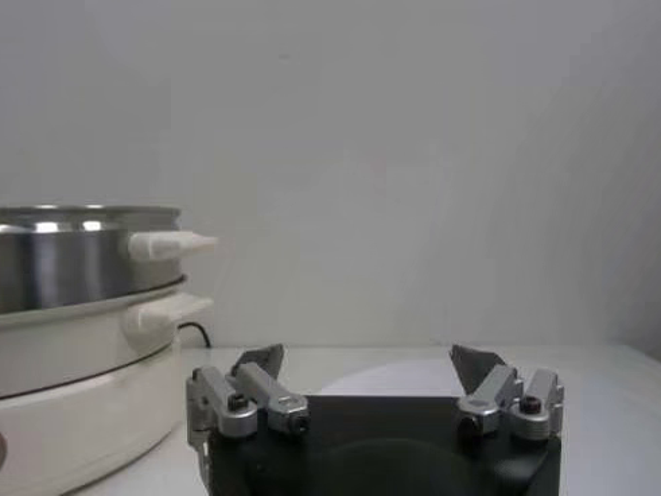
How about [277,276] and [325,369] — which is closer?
[325,369]

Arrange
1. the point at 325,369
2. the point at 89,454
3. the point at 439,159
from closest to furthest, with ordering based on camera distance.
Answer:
the point at 89,454
the point at 325,369
the point at 439,159

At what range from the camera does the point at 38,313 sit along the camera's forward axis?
308mm

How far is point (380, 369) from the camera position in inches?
23.31

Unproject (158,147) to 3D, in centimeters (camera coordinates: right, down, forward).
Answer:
(-28.2, -16.4, 73.2)

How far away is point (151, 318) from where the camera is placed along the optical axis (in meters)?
0.353

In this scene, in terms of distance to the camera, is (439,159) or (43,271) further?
(439,159)

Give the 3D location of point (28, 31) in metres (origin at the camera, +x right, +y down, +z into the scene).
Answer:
(-0.497, -0.356, 0.743)

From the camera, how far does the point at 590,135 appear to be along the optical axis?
25.35 inches

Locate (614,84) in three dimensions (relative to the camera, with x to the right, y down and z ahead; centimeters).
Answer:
(42.2, -24.3, 63.3)

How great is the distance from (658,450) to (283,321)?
512 millimetres

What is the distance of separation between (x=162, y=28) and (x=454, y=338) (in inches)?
26.77

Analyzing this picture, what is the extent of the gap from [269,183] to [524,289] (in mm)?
434

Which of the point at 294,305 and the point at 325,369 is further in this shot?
the point at 294,305

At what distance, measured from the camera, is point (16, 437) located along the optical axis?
311 millimetres

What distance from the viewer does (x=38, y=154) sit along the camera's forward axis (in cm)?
76.3

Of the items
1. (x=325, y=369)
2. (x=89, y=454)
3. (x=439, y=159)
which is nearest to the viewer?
(x=89, y=454)

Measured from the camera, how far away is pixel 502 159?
0.662 m

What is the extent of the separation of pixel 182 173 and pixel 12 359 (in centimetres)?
46.8

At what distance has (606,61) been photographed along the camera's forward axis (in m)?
0.631

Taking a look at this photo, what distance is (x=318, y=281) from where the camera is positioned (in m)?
0.712

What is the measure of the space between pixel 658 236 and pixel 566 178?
0.167m

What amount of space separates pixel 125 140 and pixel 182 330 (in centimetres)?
32.7
